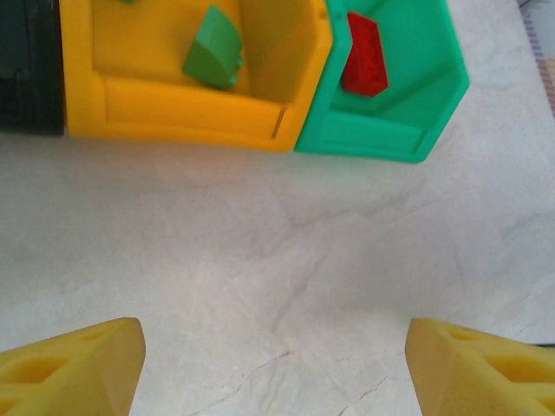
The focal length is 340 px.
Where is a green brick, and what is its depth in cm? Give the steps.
Position in the image: (212, 59)
Edges: (205, 83), (232, 22)
Span in pixels = sqrt((232 - 205)**2 + (83 - 22)**2) = 67 px
Real span ~ 4.0 cm
Distance from the camera = focal length * real span / span in pixels = 340 * 4.0 / 67 = 20.3 cm
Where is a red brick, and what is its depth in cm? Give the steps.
Position in the image: (364, 65)
Edges: (363, 95), (370, 19)
Span in pixels = sqrt((370 - 363)**2 + (95 - 19)**2) = 76 px
Real span ~ 6.2 cm
Distance from the camera = focal length * real span / span in pixels = 340 * 6.2 / 76 = 27.7 cm
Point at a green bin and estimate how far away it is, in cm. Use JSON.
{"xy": [373, 134], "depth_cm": 23.0}
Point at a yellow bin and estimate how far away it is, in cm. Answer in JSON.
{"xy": [173, 108], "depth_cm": 16.6}
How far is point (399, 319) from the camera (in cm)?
25.6
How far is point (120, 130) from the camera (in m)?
0.16
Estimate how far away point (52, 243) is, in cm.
16.5
